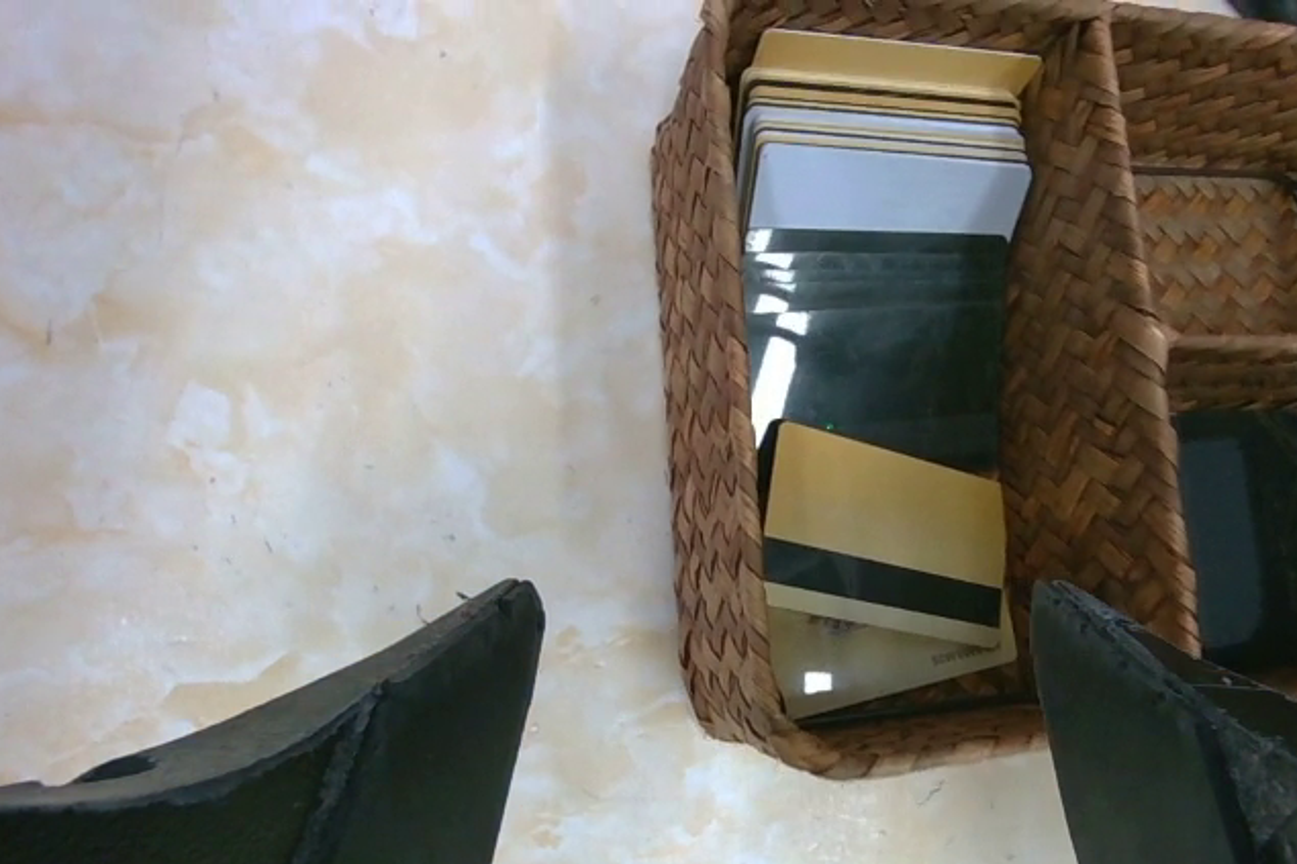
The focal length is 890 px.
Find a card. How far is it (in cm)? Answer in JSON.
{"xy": [885, 540], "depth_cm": 26.5}
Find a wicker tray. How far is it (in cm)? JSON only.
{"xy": [1275, 254], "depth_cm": 34.0}
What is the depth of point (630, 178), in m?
0.27
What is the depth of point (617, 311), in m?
0.27
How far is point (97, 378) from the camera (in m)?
0.22
